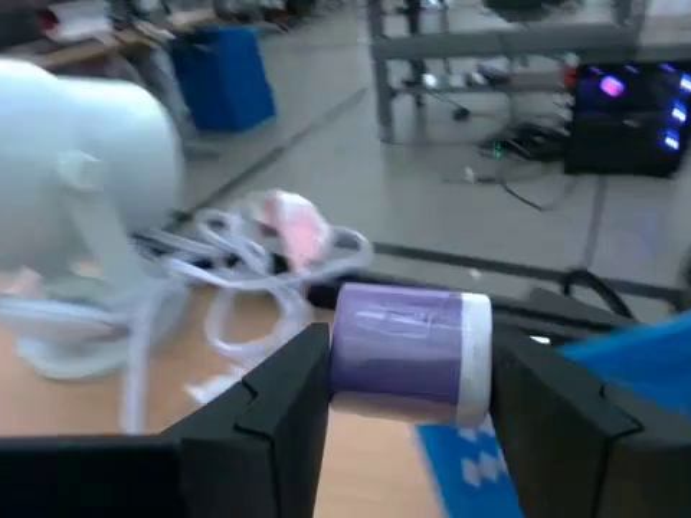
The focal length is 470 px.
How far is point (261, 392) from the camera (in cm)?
7.0
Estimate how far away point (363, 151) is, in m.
2.60
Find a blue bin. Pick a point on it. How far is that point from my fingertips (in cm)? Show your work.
Where the fingertips would meet: pixel (404, 341), depth ≈ 10.9 cm
Blue bin: pixel (215, 55), depth ≈ 282.3 cm
Forward = object depth - fingertip depth = 282.3 - 10.9 = 271.4 cm
Right of the fingertips ≈ -88.8 cm
Down from the fingertips ≈ -127.9 cm
Total distance = √(forward² + right² + down²) = √(271.4² + (-88.8)² + (-127.9)²) = 312.9 cm
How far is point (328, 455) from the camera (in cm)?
20.7
